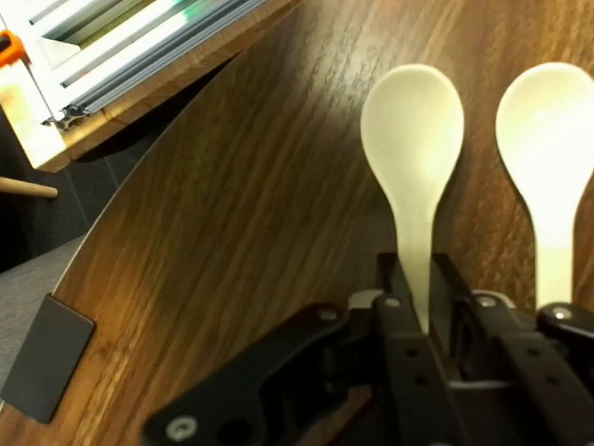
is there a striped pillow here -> No.
What's the distance to the pale cream spoon near (411, 124) from the camera position? Answer in a sentence. If it isn't there, say None. -> From where the picture was taken, the pale cream spoon near (411, 124) is about 173 millimetres away.
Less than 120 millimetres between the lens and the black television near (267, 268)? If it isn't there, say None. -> None
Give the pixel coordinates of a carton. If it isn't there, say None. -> None
